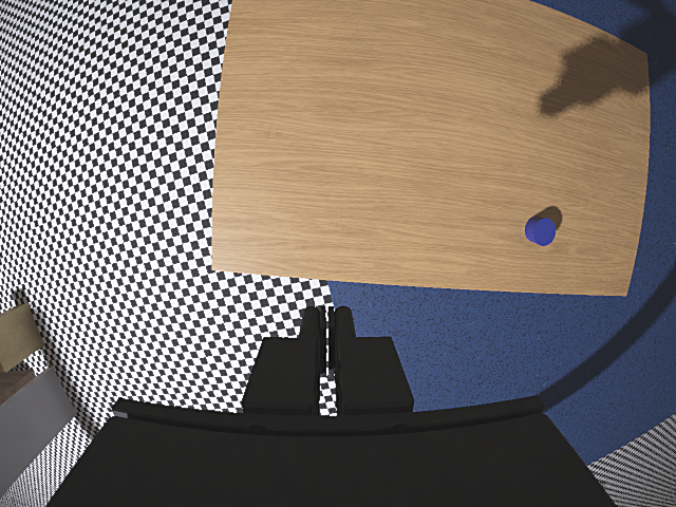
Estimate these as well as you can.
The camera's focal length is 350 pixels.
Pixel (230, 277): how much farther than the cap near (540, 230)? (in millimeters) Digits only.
752
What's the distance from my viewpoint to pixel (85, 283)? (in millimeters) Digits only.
1113
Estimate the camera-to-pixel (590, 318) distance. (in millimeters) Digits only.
397
